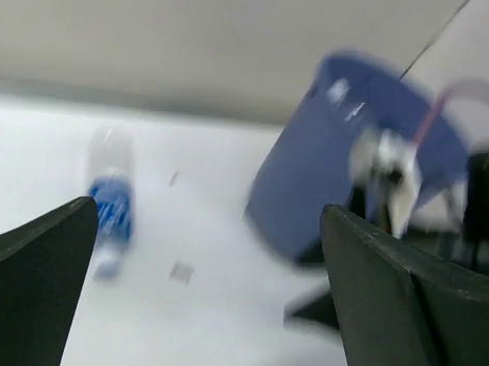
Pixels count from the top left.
- the blue label depth along approach from the jaw tips (cm): 20.9
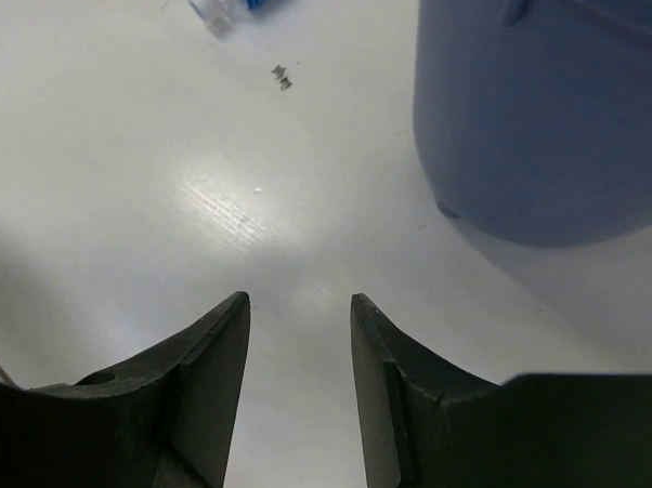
- the white cap depth along approach from the jaw tips (cm): 39.4
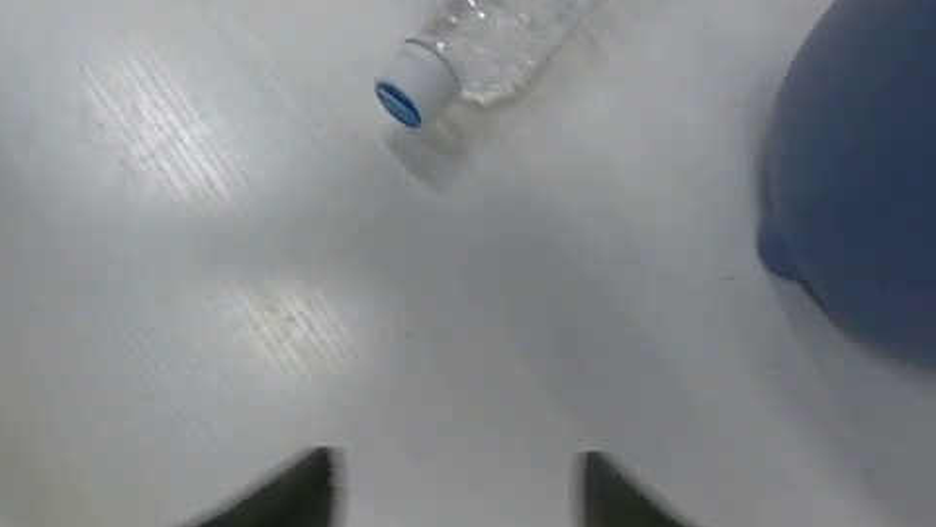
- the white cap depth along approach from the jaw tips (cm): 22.0
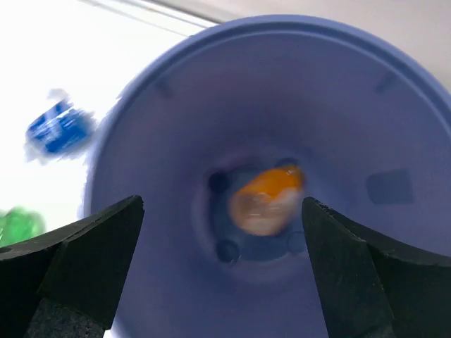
- the green bottle depth along approach from the jaw tips (cm): 10.9
